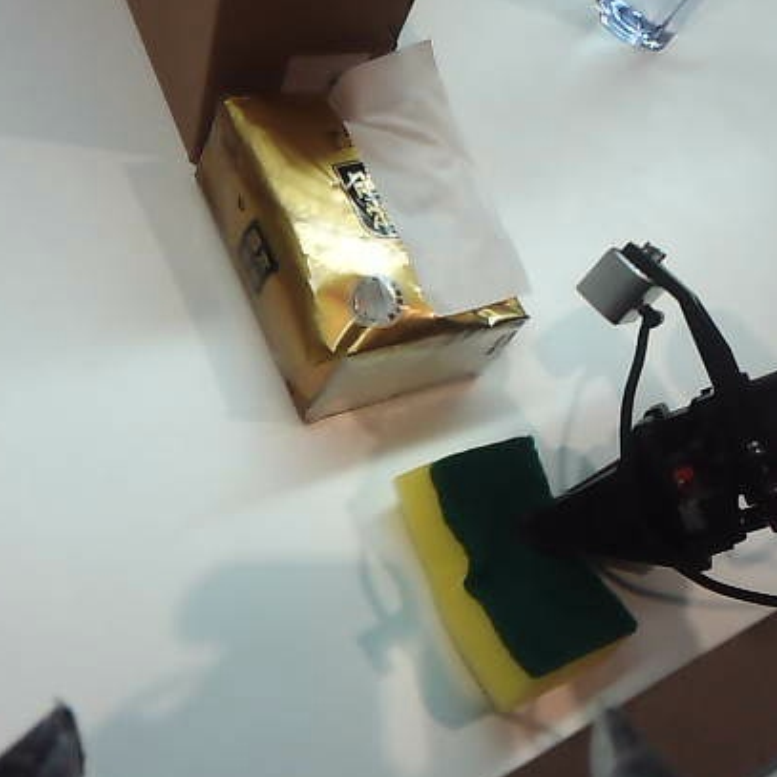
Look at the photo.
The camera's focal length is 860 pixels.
Which side of the frame, right or left, would you cut away to lose the tissue pack while keeping the sponge?
Options: left | right
left
After exchanging the two side halves of this picture, would the left half contain the sponge?
Options: no | yes
yes
If the picture loses rows of pixels from its top, does the tissue pack outlast the sponge?
Options: no | yes
no
